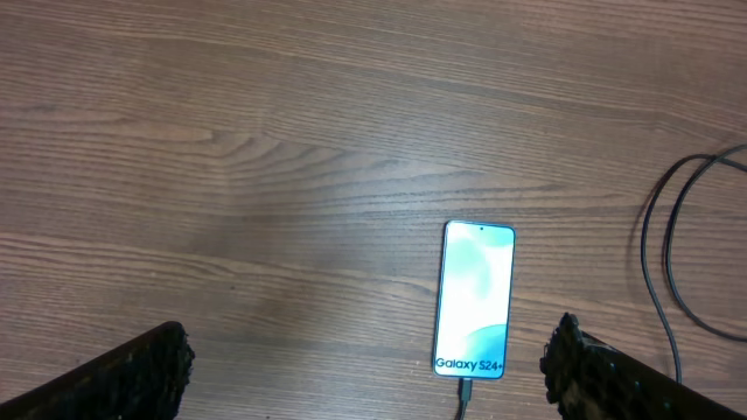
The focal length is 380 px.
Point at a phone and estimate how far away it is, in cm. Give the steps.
Position in the image: (470, 344)
Edges: (467, 377), (481, 223)
Size in pixels = √((481 − 467)² + (377 − 223)²) = 155 px
Actual size ≈ 15.7 cm
Distance = focal length × actual size / size in pixels = 380 × 15.7 / 155 = 38.5 cm
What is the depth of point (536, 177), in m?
0.41
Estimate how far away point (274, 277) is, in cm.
37.5
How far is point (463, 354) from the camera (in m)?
0.39
